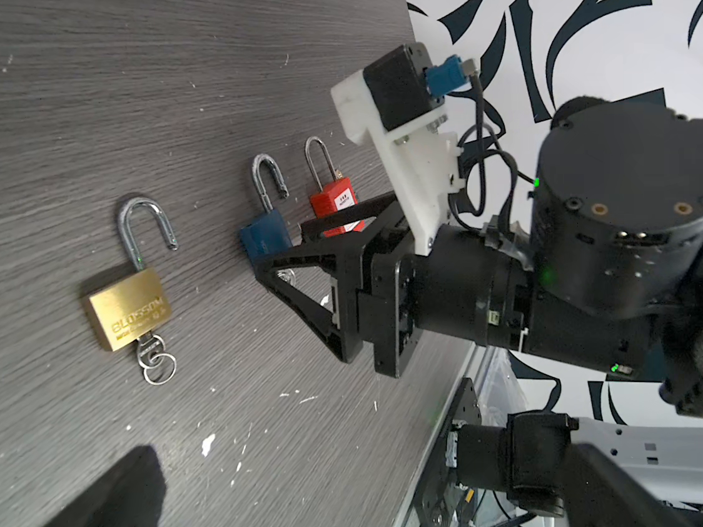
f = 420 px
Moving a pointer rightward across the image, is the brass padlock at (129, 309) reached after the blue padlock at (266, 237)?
no
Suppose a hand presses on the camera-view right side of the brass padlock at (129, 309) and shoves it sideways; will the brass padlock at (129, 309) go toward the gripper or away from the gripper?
away from the gripper
